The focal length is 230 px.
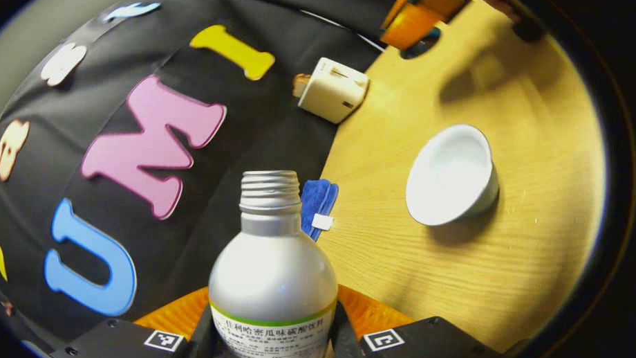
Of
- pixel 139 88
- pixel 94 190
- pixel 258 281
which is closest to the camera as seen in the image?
pixel 258 281

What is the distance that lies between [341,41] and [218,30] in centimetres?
39.1

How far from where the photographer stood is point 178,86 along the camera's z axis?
1.131 feet

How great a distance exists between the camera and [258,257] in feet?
0.257

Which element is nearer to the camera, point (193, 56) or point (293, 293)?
point (293, 293)

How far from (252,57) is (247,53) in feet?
0.061

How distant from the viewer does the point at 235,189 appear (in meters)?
0.375

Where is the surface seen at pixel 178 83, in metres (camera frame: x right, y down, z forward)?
(-0.275, -0.229, 0.346)

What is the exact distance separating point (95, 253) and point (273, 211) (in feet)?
1.276

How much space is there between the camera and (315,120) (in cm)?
50.0

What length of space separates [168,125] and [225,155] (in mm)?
129

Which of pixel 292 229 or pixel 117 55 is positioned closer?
pixel 292 229

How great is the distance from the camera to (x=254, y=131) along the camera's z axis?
16.44 inches

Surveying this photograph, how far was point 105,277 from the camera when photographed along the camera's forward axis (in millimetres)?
204

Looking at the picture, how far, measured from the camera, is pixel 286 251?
0.274 ft

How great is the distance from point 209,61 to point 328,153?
367 millimetres

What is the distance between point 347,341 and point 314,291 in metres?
0.033

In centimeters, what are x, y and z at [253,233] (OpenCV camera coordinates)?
(-2.5, 2.5, 8.3)

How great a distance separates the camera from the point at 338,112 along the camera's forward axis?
458mm

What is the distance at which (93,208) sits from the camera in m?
0.222

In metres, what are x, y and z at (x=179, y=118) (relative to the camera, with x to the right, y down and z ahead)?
(-0.251, -0.131, 0.336)

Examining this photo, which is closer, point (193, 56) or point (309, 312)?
point (309, 312)

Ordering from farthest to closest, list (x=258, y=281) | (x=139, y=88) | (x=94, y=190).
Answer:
(x=139, y=88), (x=94, y=190), (x=258, y=281)
